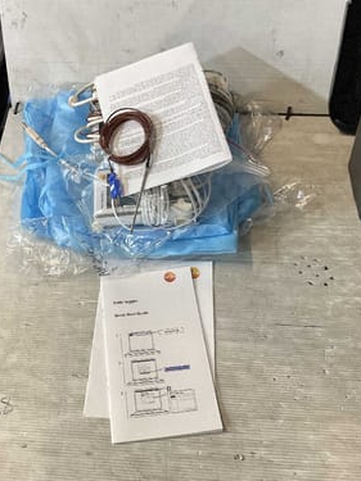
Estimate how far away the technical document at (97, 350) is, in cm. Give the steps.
Endpoints: (211, 261), (84, 416)
Real span: about 23.7 cm
Apparent span = sqrt((211 - 84)^2 + (416 - 261)^2) = 200 px
Focal length: about 540 px
Depth = focal length * real span / apparent span = 540 * 23.7 / 200 = 64.0 cm
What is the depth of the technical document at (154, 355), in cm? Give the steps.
Endpoints: (146, 272), (167, 438)
Real span: about 19.4 cm
Apparent span = sqrt((167 - 146)^2 + (438 - 272)^2) = 167 px
Depth = focal length * real span / apparent span = 540 * 19.4 / 167 = 62.7 cm
